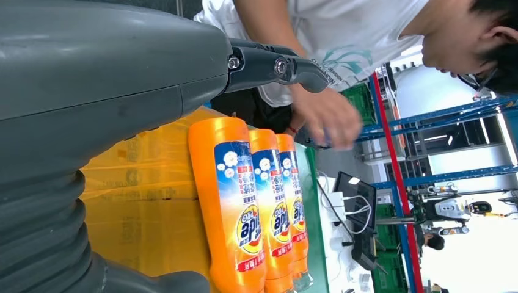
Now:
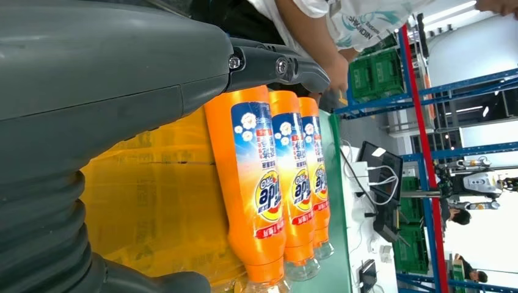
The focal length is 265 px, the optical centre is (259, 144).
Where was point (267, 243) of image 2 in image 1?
[248, 276]
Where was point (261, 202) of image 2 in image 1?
[242, 235]
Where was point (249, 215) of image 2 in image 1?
[231, 249]
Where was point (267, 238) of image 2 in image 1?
[249, 271]
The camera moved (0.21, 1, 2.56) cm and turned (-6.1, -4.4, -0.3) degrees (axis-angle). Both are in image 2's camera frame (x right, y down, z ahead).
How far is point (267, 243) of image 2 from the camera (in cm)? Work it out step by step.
Match in image 1: (248, 276)
Lens distortion: small
Without the rotation = (248, 276) rotated by (6.1, 4.4, 0.3) degrees = (268, 242)
Disparity in x = 268 - 267 = 1 px, too small to triangulate
Depth ≈ 31.5 cm
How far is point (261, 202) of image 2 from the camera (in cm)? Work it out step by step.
Match in image 1: (242, 235)
Lens distortion: small
Without the rotation = (242, 235) rotated by (6.1, 4.4, 0.3) degrees = (262, 204)
Disparity in y = 204 - 202 = 2 px, too small to triangulate
Depth ≈ 31.3 cm
